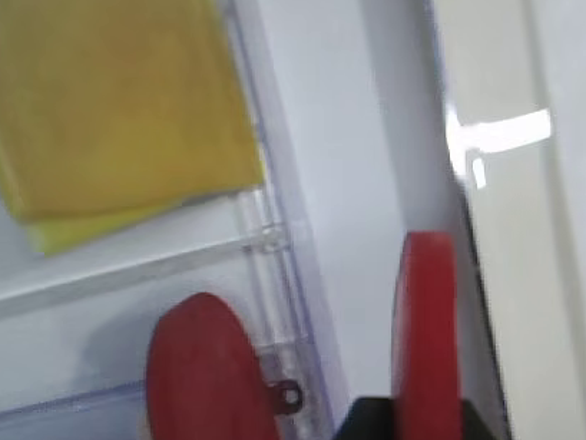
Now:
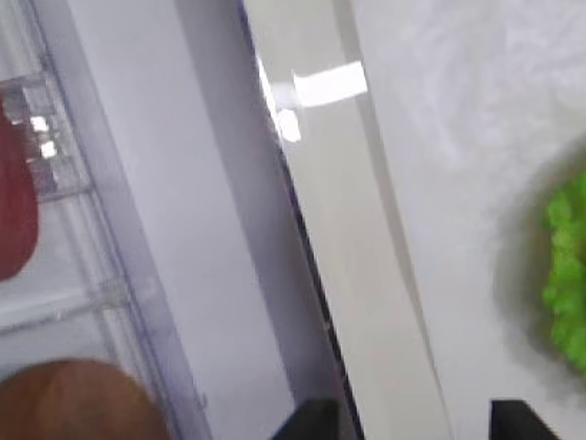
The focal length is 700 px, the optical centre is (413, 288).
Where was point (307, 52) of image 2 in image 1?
[523, 320]
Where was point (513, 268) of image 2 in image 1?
out of view
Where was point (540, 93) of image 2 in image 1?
out of view
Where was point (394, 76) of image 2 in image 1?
out of view
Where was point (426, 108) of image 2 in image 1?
out of view
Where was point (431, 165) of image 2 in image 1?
out of view
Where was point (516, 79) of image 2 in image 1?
out of view
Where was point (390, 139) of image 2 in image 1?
out of view
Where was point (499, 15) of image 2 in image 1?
out of view
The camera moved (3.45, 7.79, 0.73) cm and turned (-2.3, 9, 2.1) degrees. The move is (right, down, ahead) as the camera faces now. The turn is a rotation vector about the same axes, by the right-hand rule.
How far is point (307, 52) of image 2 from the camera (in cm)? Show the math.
Match in image 1: (523, 320)
Lens distortion: small
Without the rotation = (523, 320) rotated by (2.3, -9, -2.1) degrees = (413, 290)
Shift in y = 290 - 52 = 238 px
Pixels from centre = 290 - 288 = 2 px
Depth = (focal length * move down - pixels from centre * move ahead) / shift = (700 * 7.79 - 2 * 0.73) / 238 = (5453 - 1.46) / 238 = 5451.54 / 238 = 22.9 cm
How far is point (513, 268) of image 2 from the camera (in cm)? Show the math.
Match in image 1: out of view, so can't triangulate
Depth by eye ~ 25.5 cm
